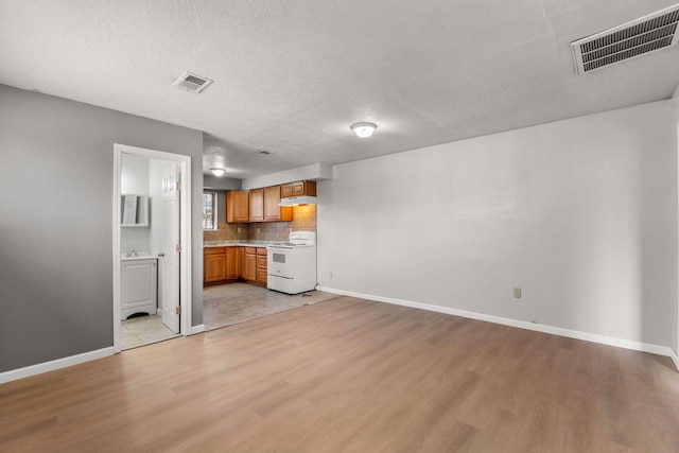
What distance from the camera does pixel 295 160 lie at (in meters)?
5.64

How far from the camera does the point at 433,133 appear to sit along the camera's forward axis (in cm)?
406

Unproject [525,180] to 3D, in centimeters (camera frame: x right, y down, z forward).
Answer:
(238, -58, 384)

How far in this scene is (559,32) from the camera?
198 centimetres

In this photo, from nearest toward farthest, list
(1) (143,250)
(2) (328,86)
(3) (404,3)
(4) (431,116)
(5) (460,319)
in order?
(3) (404,3) → (2) (328,86) → (4) (431,116) → (5) (460,319) → (1) (143,250)

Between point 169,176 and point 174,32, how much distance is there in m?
2.34

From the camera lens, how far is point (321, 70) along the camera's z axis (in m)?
2.44

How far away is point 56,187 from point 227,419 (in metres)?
2.62

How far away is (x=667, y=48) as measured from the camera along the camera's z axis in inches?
84.1

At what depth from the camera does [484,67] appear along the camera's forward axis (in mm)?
2408

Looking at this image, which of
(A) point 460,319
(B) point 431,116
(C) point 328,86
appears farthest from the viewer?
(A) point 460,319

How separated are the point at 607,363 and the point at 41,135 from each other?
562 cm

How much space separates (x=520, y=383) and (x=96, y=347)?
392 centimetres

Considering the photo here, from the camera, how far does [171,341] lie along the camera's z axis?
3.46 metres

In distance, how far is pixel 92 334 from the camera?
2.95 m

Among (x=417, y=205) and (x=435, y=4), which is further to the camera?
(x=417, y=205)

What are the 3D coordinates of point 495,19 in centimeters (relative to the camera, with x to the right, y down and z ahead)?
(97, -128, 186)

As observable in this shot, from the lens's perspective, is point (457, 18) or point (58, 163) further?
point (58, 163)

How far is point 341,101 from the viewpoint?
9.95ft

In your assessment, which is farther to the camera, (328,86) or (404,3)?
(328,86)

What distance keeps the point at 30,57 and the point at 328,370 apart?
132 inches

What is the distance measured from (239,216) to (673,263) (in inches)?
295

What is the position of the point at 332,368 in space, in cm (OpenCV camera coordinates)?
(-6, 130, 276)
